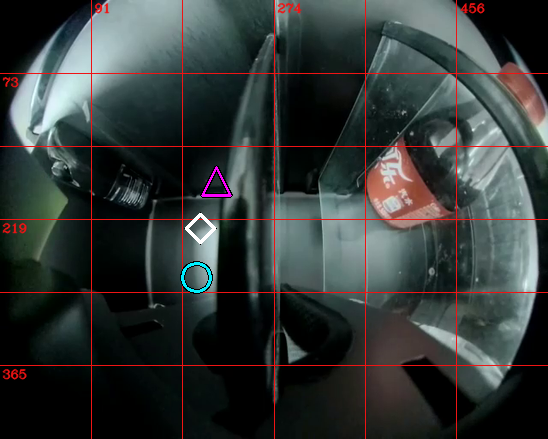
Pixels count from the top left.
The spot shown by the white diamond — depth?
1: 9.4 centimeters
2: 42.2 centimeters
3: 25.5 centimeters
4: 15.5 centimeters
3

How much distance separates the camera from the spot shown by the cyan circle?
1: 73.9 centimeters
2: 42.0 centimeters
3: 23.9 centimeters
3

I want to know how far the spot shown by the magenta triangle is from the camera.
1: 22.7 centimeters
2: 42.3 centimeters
1

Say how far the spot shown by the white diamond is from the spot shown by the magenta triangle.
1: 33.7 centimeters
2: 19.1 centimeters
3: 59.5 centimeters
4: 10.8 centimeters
4

